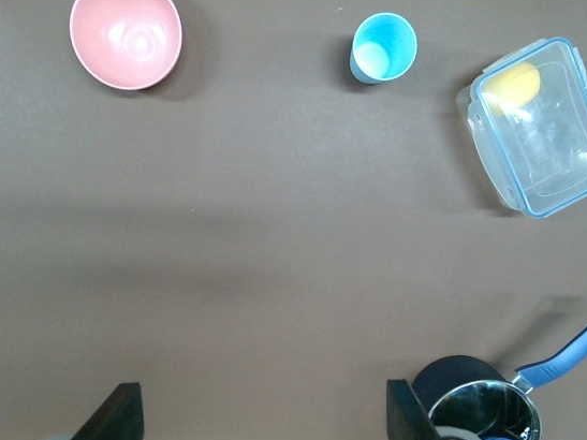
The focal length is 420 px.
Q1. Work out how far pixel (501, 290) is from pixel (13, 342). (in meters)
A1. roughly 0.745 metres

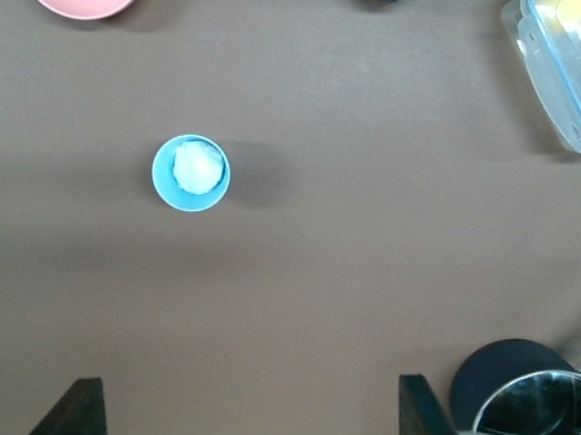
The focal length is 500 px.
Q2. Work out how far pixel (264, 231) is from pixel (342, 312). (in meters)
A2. roughly 0.139 metres

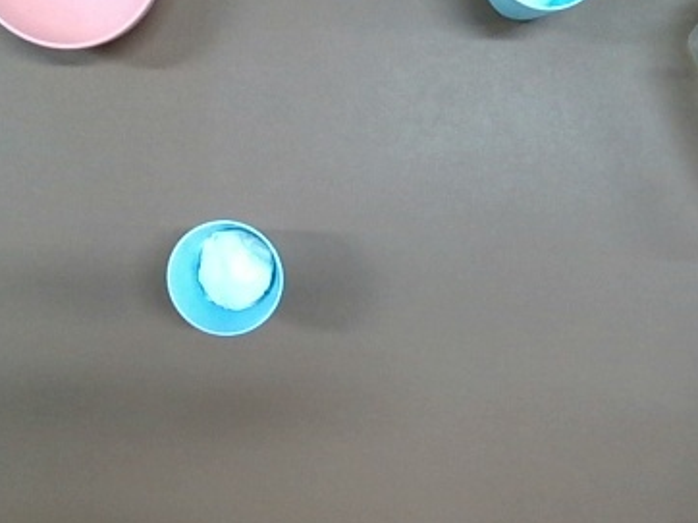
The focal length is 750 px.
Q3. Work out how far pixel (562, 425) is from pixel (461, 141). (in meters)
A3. roughly 0.238 metres

